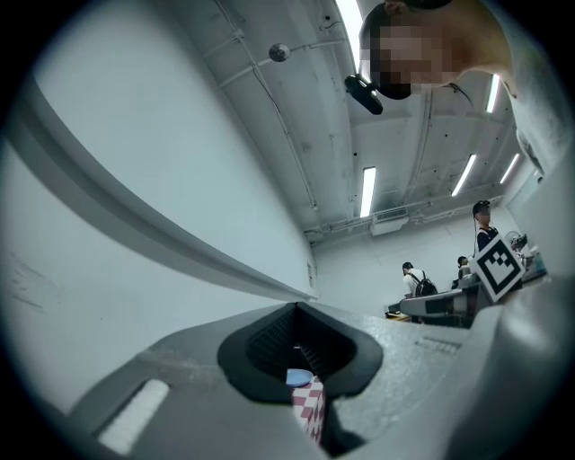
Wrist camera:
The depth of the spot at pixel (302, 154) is 203.2 cm.
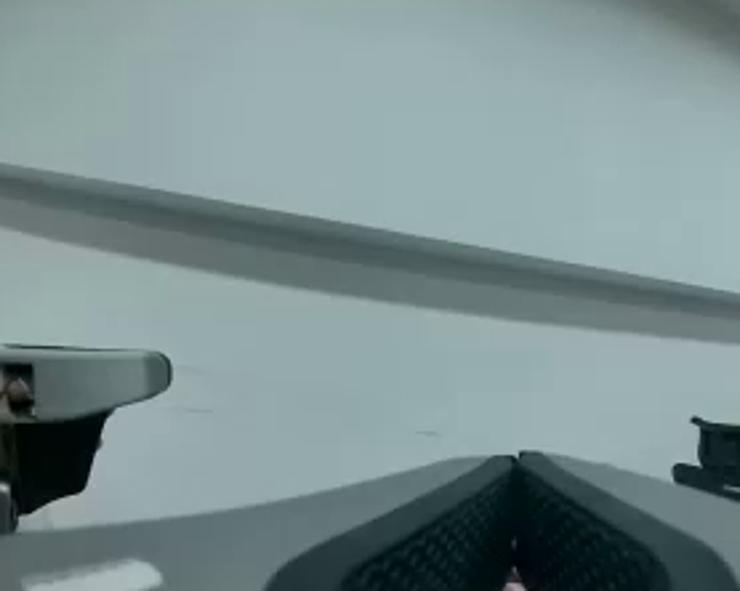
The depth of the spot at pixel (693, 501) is 6.1 cm.
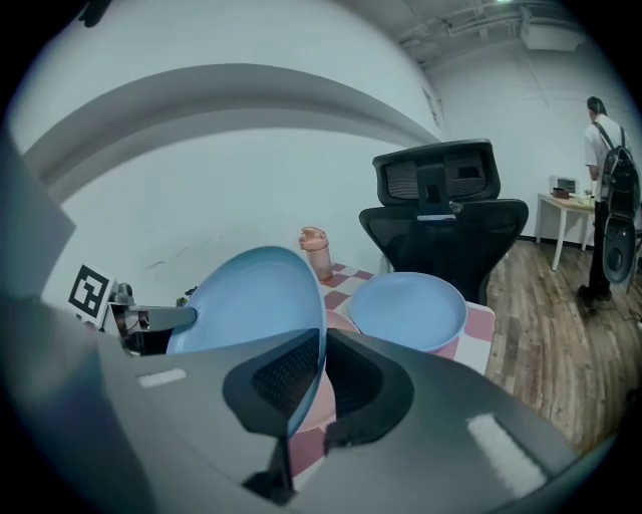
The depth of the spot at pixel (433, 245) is 41.8 cm.
